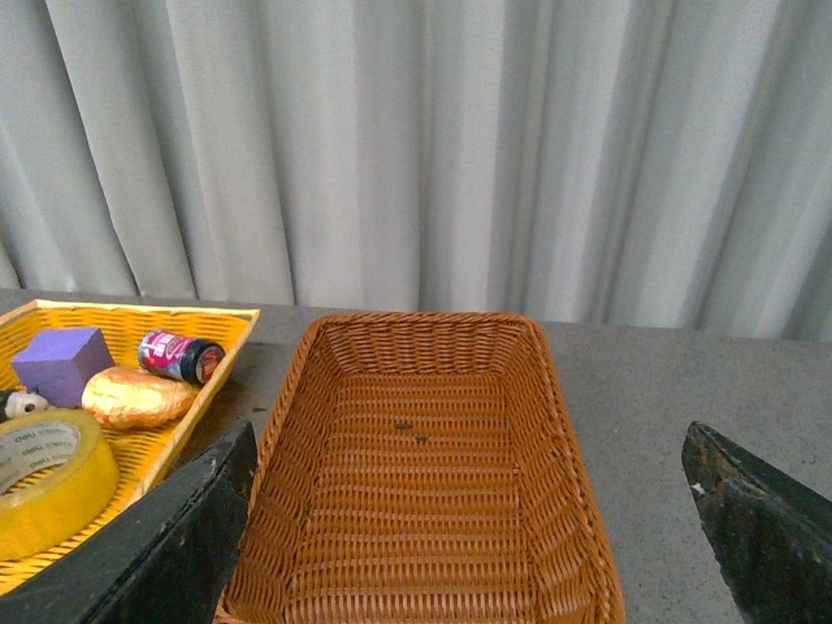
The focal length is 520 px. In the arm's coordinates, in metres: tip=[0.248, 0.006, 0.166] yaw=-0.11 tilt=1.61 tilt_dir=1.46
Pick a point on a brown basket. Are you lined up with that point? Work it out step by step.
Brown basket: at (294, 429)
Going straight down, the gripper lands: below the picture
Error right in the picture ≈ -0.118 m
Error up in the picture ≈ 0.263 m
Picture right, in the arm's axes = (cos(yaw), sin(yaw)) = (cos(-0.11), sin(-0.11)) = (0.994, -0.110)
Picture up, in the arm's axes = (-sin(yaw), cos(yaw)) = (0.110, 0.994)
Move = error right · picture right + error up · picture up = -0.118 · (0.994, -0.110) + 0.263 · (0.110, 0.994) = (-0.088, 0.274) m
Goal = tip + move = (0.248, 0.006) + (-0.088, 0.274) = (0.160, 0.280) m
Length of the move = √((-0.088)² + 0.274²) = 0.288 m
Lined up (within 0.02 m)? 0.288 ≥ 0.02, so no
